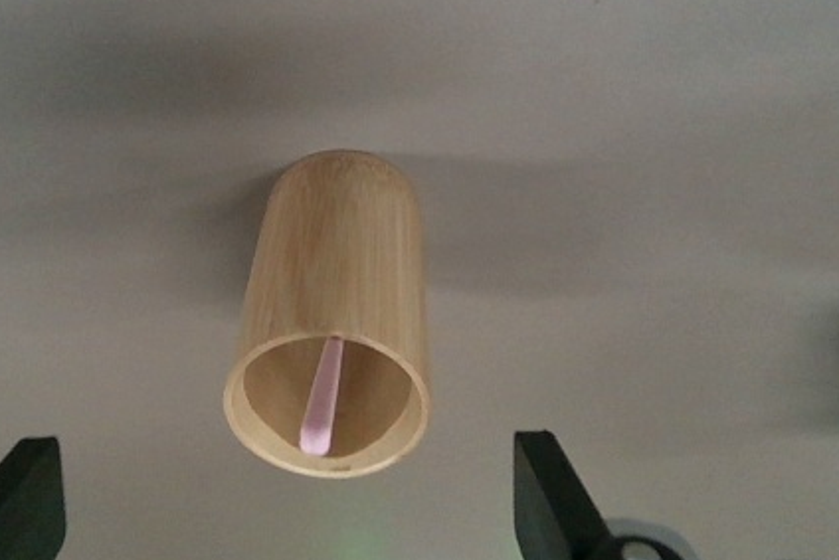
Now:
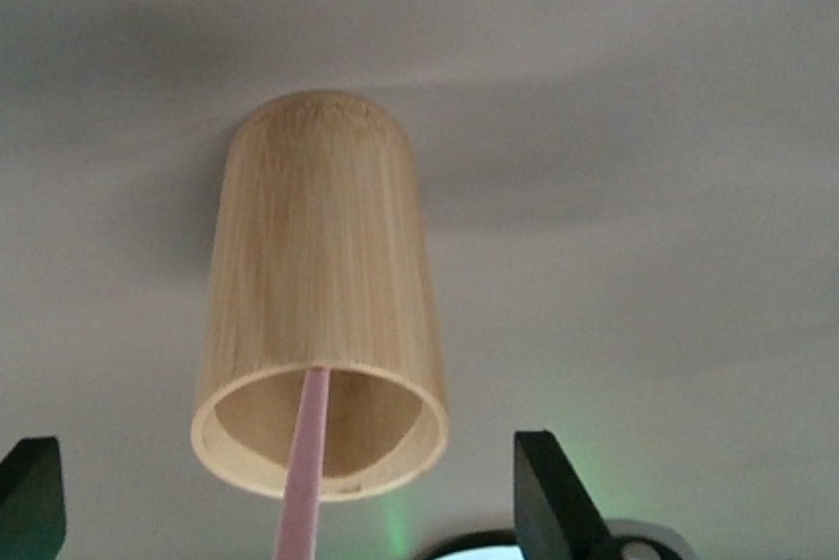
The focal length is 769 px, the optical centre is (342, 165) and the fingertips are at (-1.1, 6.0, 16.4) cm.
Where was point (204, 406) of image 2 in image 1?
[240, 364]
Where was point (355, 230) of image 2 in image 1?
[372, 251]
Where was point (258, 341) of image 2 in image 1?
[290, 316]
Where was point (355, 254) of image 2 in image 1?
[371, 267]
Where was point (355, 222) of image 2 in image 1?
[373, 246]
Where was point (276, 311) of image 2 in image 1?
[306, 297]
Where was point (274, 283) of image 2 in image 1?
[306, 279]
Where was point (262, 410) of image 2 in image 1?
[276, 395]
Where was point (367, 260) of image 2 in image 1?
[380, 273]
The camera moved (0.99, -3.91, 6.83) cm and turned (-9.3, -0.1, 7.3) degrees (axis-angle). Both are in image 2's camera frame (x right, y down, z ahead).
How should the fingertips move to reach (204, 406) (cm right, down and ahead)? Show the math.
Same point in image 1: (240, 364)
Lens distortion: small
With the camera's turn undone = (240, 364) rotated by (9.3, 0.1, -7.3) degrees = (262, 246)
Disparity in y = 246 - 406 = -160 px
Pixels from centre = 246 - 165 = 81 px
Depth = (focal length · move down - pixels from centre · move ahead) / disparity = (769 · (-3.91) - 81 · 6.83) / (-160) = (-3006.79 - 553.23) / (-160) = -3560.02 / (-160) = 22.3 cm
Right of the camera = (x - centre x) · depth / focal length = (204 - 342) · 22.3 / 769 = -4.0 cm
Down from the camera = (y - centre y) · depth / focal length = (406 - 165) · 22.3 / 769 = 7.0 cm
From the fingertips = (right, down, depth) - fingertips = (-4.0, 7.0, 22.3) - (-1.1, 6.0, 16.4) = (-2.9, 1.0, 5.9) cm
Would closing now pinch that exact spot? no
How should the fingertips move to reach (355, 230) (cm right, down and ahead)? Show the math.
Same point in image 1: (372, 251)
Lens distortion: small
With the camera's turn undone = (372, 251) rotated by (9.3, 0.1, -7.3) degrees = (376, 122)
Disparity in y = 122 - 230 = -108 px
Pixels from centre = 122 - 165 = -43 px
Depth = (focal length · move down - pixels from centre · move ahead) / disparity = (769 · (-3.91) - (-43) · 6.83) / (-108) = (-3006.79 - (-293.69)) / (-108) = -2713.1 / (-108) = 25.1 cm
Right of the camera = (x - centre x) · depth / focal length = (355 - 342) · 25.1 / 769 = 0.4 cm
Down from the camera = (y - centre y) · depth / focal length = (230 - 165) · 25.1 / 769 = 2.1 cm
From the fingertips = (right, down, depth) - fingertips = (0.4, 2.1, 25.1) - (-1.1, 6.0, 16.4) = (1.5, -3.9, 8.7) cm
Would closing now pinch that exact spot? no
